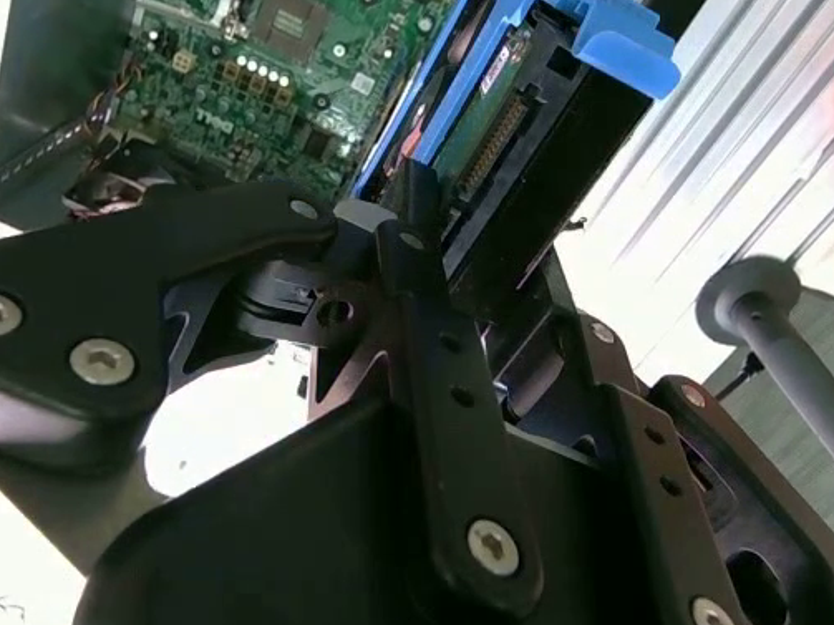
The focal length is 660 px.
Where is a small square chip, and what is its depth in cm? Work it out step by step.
Pixel: (290, 22)
Endpoints: (259, 9), (318, 38)
Size in the image = √((318 - 259)² + (38 - 9)²) = 66 px
Real size ≈ 4.0 cm
Depth = focal length · real size / size in the image = 660 · 4.0 / 66 = 40.0 cm
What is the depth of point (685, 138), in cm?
46.4
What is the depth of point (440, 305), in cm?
9.8
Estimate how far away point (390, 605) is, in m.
0.061
